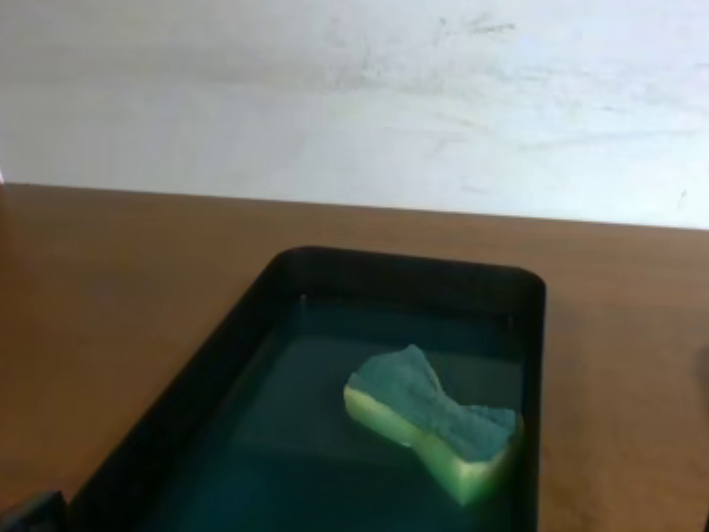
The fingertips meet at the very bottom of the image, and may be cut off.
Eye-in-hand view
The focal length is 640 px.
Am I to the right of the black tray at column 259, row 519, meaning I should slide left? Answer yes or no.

Yes

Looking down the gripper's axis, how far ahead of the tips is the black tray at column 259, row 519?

Close to 157 mm.

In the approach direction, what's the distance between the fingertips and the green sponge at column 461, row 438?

183 mm ahead.

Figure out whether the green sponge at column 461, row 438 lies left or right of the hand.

Hmm, right.

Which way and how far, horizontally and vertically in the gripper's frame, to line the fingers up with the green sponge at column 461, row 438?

Move the gripper 32 mm to the right and 131 mm down.

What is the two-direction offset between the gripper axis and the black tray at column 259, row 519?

The in-plane displacement from the gripper axis to the black tray at column 259, row 519 amounts to 65 mm to the left and 159 mm down.

